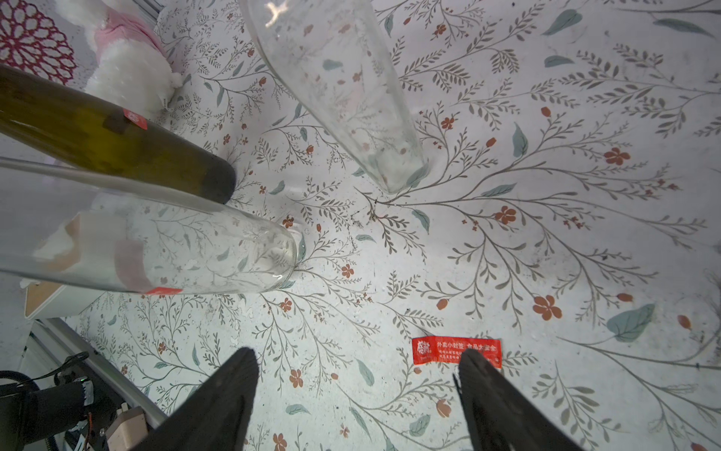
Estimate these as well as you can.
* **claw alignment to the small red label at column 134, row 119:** left 246 mm, up 57 mm
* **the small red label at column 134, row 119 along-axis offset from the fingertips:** 228 mm
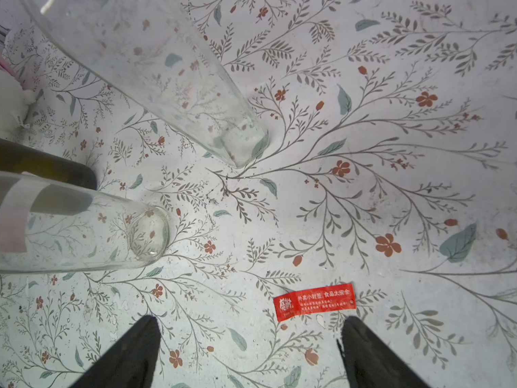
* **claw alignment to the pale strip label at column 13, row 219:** left 172 mm, up 3 mm
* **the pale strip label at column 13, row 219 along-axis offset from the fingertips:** 78 mm
